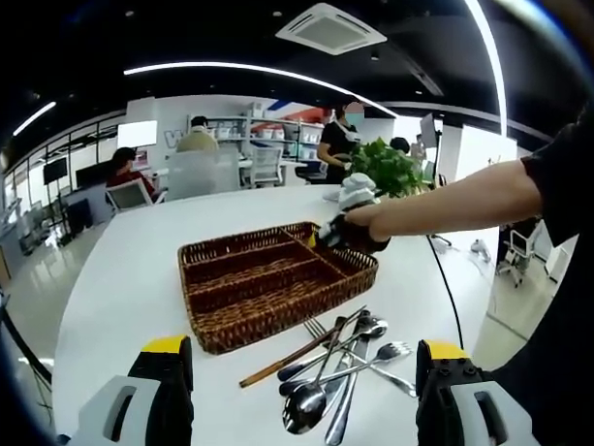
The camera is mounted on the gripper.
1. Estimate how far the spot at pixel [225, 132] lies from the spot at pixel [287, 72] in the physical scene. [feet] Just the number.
5.8
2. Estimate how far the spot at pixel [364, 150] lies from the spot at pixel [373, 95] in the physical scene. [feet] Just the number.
16.3
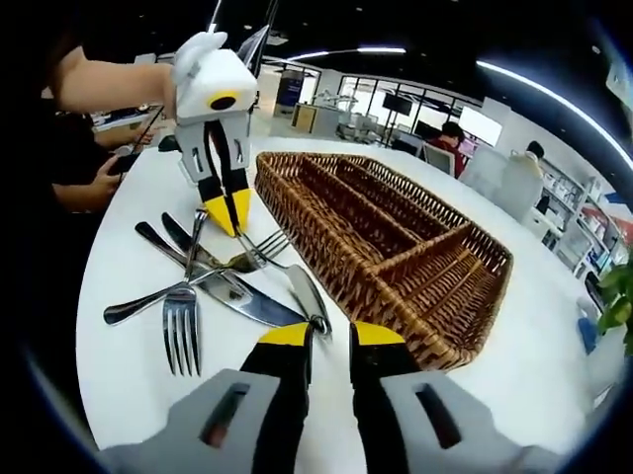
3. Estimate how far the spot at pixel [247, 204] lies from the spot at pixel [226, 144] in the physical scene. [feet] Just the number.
0.2
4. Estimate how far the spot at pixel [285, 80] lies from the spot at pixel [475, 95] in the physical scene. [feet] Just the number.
16.7
